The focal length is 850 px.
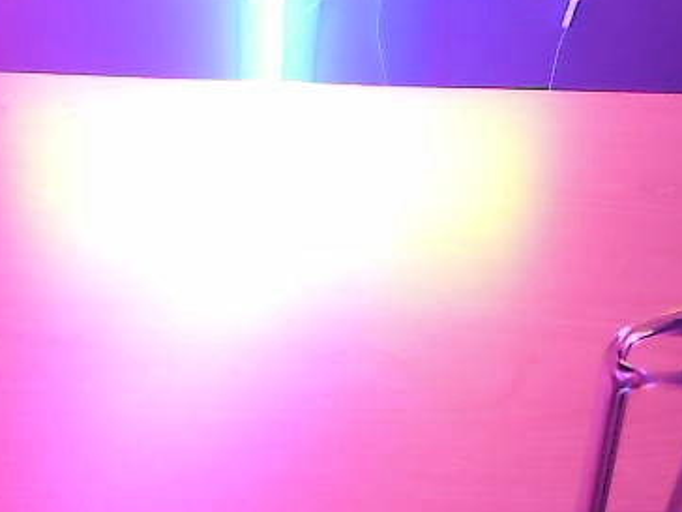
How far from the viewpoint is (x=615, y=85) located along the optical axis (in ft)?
6.104

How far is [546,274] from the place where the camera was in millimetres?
451

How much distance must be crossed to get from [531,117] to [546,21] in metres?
1.224

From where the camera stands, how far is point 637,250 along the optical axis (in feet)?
1.573

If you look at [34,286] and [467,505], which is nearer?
[467,505]

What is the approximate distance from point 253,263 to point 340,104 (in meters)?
0.255

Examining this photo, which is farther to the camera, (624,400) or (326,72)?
(326,72)

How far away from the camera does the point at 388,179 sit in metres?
0.549

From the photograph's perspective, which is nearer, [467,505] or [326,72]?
[467,505]

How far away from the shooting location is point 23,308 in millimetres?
395

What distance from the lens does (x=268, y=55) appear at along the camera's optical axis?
180.7 cm

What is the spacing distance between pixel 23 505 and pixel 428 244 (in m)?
0.262

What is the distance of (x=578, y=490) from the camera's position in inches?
12.33

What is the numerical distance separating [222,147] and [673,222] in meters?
0.287

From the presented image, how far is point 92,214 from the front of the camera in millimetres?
483

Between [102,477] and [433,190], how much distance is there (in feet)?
0.981

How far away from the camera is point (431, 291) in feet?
1.411

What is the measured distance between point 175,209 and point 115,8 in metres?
1.388

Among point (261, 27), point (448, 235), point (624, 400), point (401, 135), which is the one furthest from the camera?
point (261, 27)

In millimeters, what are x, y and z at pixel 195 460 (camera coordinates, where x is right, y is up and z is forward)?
(-55, -77, 314)

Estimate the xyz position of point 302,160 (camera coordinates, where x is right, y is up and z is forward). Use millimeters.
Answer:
(-26, 63, 566)

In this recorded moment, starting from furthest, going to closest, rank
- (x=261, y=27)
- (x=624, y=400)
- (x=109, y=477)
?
1. (x=261, y=27)
2. (x=109, y=477)
3. (x=624, y=400)

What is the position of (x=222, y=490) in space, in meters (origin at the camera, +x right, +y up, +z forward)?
(-0.043, -0.085, 0.301)
